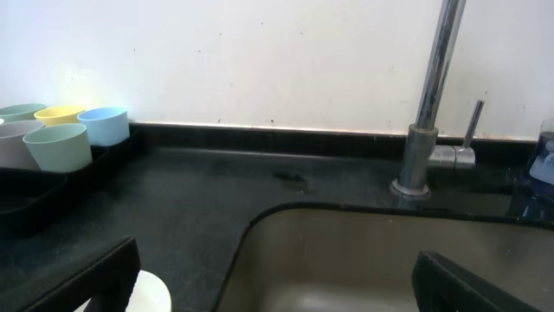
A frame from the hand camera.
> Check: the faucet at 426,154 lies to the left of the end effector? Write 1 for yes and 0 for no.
0
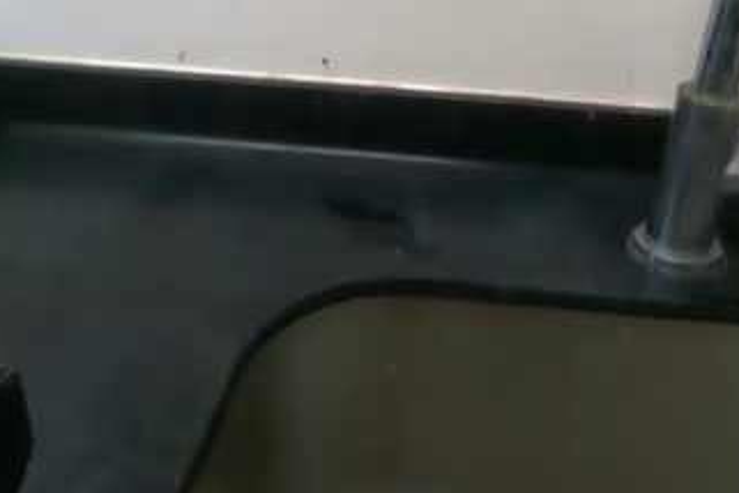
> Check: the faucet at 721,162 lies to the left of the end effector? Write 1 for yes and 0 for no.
0
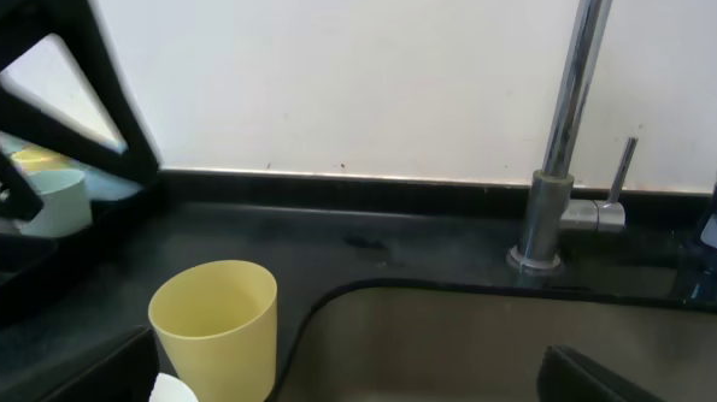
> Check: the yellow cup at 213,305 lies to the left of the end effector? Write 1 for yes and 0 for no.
1
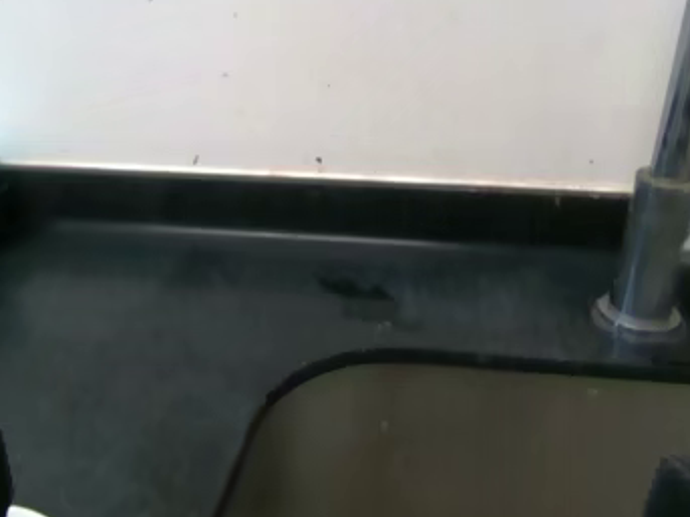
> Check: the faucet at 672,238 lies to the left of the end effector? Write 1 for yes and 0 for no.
0
